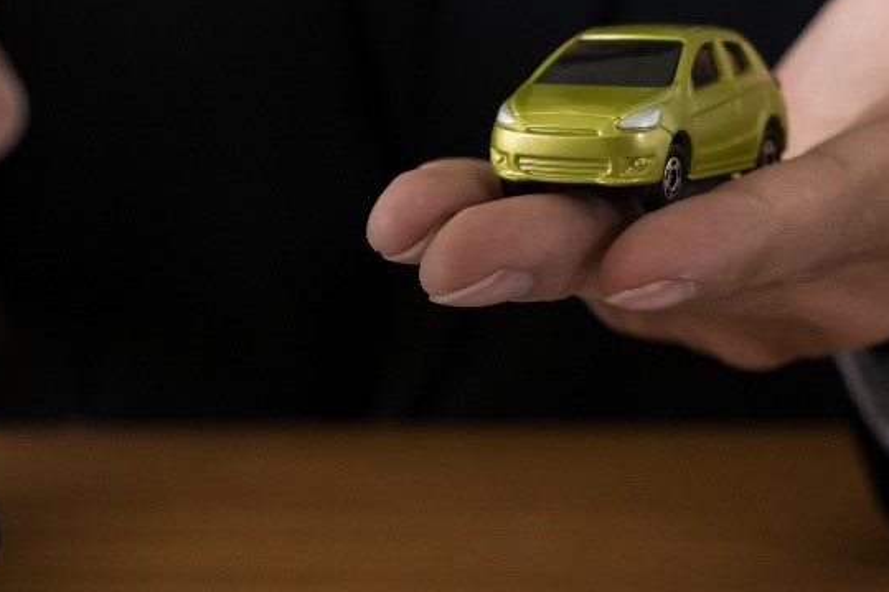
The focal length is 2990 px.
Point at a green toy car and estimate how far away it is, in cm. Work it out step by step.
Pixel: (642, 112)
Opposite edges: (492, 134), (779, 94)
Size in pixels = √((779 - 492)² + (134 - 94)²) = 290 px
Actual size ≈ 4.7 cm
Distance = focal length × actual size / size in pixels = 2990 × 4.7 / 290 = 48.5 cm
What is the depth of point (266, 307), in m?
0.74
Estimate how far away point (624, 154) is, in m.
0.47
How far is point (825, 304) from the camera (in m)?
0.52
